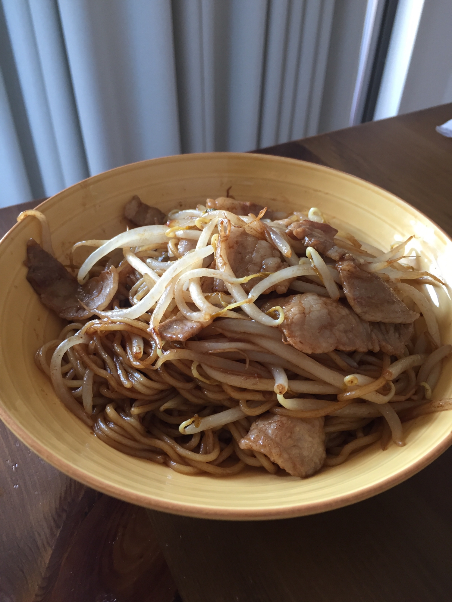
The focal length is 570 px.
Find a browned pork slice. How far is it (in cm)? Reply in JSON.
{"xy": [335, 327], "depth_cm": 27.0}
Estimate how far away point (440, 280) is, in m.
0.311
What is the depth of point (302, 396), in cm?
28.1
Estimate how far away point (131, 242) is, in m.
0.322
